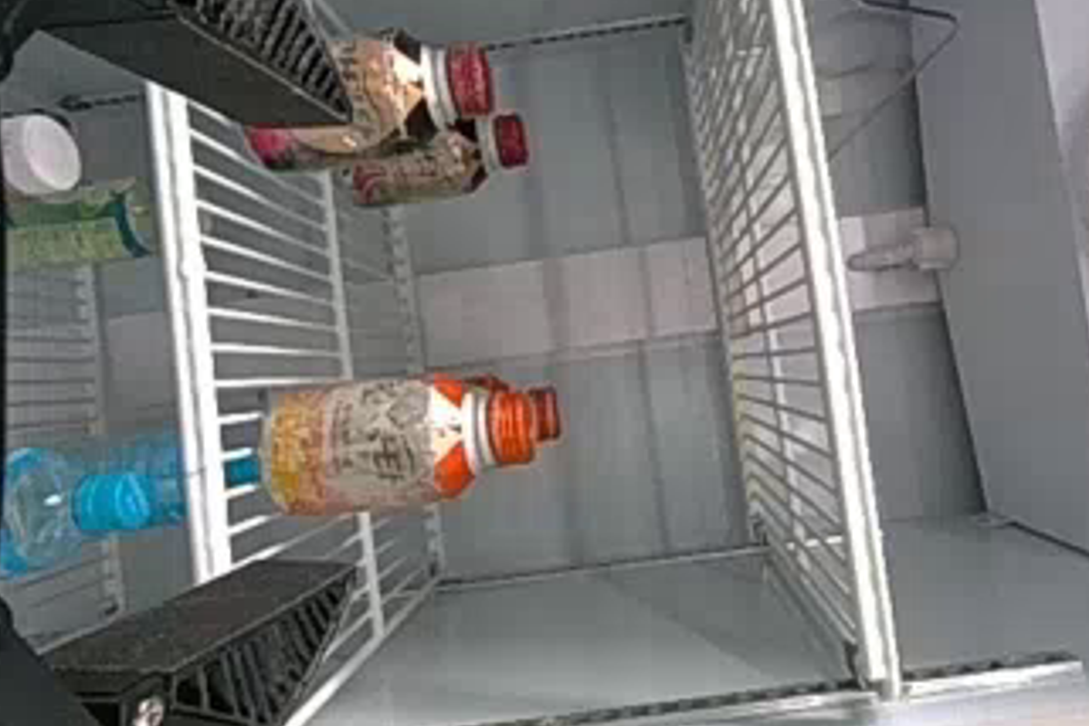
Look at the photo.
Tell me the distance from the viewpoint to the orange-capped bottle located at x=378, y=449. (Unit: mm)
355 millimeters.
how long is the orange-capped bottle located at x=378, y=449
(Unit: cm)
13.3 centimeters.
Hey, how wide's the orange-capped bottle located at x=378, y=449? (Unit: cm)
6.2 centimeters.
